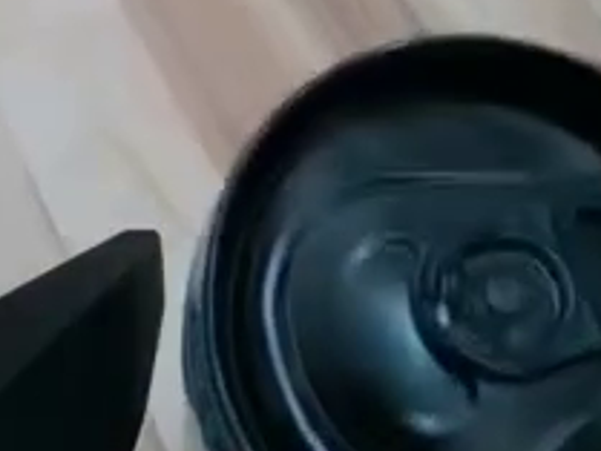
What distance is the point at (130, 208) from the camera at? No need to be exact.

Roughly 25 centimeters from the viewpoint.

Compared with the point at (234, 383), is the point at (21, 225) farther from the camera?

yes

Of the point at (248, 10) and the point at (343, 397), which has the smaller depth?

The point at (343, 397).

Is it the case that the point at (148, 162) is closer to the camera than the point at (274, 231)?

no

what's the real distance the point at (234, 383) to the point at (343, 397)
No need to be exact.

My estimate is 1 centimeter.

